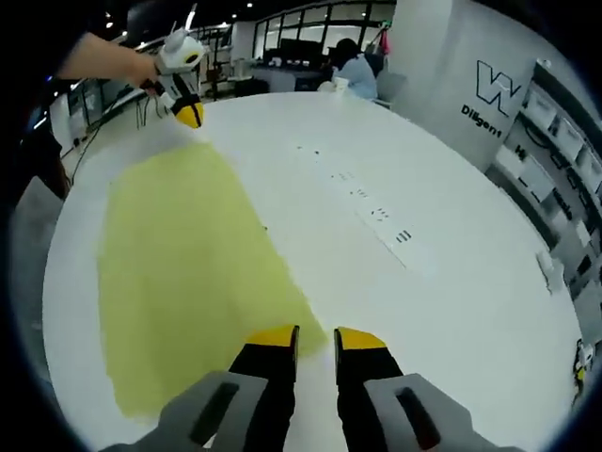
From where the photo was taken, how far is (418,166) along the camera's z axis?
362 millimetres

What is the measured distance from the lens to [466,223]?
0.270 metres

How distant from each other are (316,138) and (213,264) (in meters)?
0.303

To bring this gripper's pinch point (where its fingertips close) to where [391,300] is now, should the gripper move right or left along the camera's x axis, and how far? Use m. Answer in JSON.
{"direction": "right", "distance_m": 0.065}

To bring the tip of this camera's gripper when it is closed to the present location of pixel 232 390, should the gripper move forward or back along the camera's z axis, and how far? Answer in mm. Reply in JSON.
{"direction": "back", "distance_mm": 76}

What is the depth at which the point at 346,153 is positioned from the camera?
333mm

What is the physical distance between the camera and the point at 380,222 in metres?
0.236

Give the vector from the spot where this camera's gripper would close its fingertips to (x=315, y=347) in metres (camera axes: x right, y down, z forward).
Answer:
(-0.008, 0.032, 0.013)

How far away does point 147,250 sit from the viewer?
0.162m

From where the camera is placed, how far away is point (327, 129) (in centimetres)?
39.8

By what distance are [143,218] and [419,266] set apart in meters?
0.343

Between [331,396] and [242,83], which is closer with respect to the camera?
[331,396]

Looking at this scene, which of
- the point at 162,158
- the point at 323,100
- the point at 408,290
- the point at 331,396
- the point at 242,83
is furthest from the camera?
the point at 242,83

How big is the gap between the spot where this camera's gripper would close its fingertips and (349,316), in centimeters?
4.1

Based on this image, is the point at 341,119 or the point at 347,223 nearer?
the point at 347,223

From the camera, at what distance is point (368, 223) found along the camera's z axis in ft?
0.761

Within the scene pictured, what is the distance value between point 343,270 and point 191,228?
16.7 cm

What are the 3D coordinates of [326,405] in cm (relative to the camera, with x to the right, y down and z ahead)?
(1.1, 12.8, 11.0)

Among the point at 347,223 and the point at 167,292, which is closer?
the point at 167,292

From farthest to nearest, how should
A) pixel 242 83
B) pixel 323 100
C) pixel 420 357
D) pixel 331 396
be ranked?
pixel 242 83
pixel 323 100
pixel 420 357
pixel 331 396

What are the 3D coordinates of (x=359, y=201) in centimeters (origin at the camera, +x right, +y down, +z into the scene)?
(6.3, -4.5, 25.4)

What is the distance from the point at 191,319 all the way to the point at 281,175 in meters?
0.212

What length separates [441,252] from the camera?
0.220 m

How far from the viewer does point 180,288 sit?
0.483ft

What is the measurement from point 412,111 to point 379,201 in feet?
7.486

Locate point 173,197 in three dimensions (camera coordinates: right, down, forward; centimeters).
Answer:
(-18.3, -5.1, 21.4)

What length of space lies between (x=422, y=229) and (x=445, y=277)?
0.074 metres
